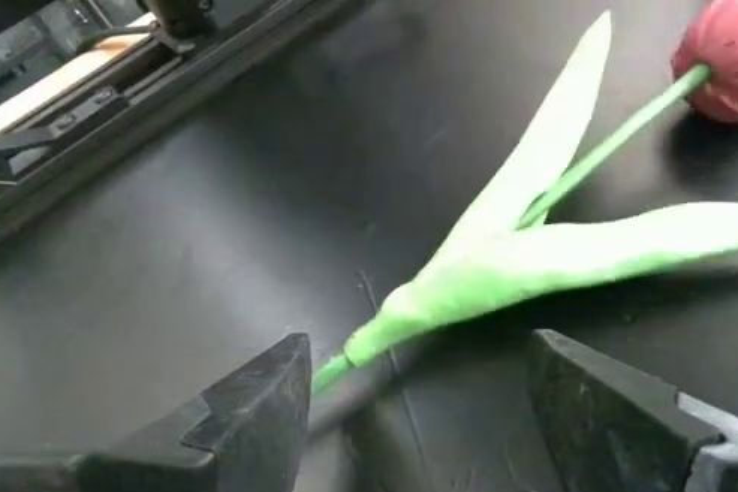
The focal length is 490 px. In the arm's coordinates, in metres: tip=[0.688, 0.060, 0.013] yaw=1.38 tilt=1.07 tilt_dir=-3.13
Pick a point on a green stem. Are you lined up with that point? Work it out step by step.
Green stem: at (690, 81)
Going straight down, the gripper lands at: (445, 375)
Offset right in the picture ≈ 0.074 m
Offset up in the picture ≈ 0.063 m
Picture right, in the arm's axes = (cos(yaw), sin(yaw)) = (cos(1.38), sin(1.38)) = (0.190, 0.982)
Picture up, in the arm's axes = (-sin(yaw), cos(yaw)) = (-0.982, 0.190)
Move = offset right × picture right + offset up × picture up = 0.074 × (0.190, 0.982) + 0.063 × (-0.982, 0.190) = (-0.048, 0.085) m
Target = tip + move = (0.688, 0.060) + (-0.048, 0.085) = (0.640, 0.145) m
Length of the move = √((-0.048)² + 0.085²) = 0.098 m
Lined up (within 0.02 m)? 0.098 ≥ 0.02, so no
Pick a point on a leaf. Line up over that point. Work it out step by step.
Leaf: at (541, 157)
Going straight down, the gripper lands at: (445, 375)
Offset right in the picture ≈ 0.034 m
Offset up in the picture ≈ 0.049 m
Picture right, in the arm's axes = (cos(yaw), sin(yaw)) = (cos(1.38), sin(1.38)) = (0.190, 0.982)
Picture up, in the arm's axes = (-sin(yaw), cos(yaw)) = (-0.982, 0.190)
Move = offset right × picture right + offset up × picture up = 0.034 × (0.190, 0.982) + 0.049 × (-0.982, 0.190) = (-0.042, 0.043) m
Target = tip + move = (0.688, 0.060) + (-0.042, 0.043) = (0.646, 0.103) m
Length of the move = √((-0.042)² + 0.043²) = 0.060 m
Lined up to begin with (within 0.02 m)? 0.060 ≥ 0.02, so no
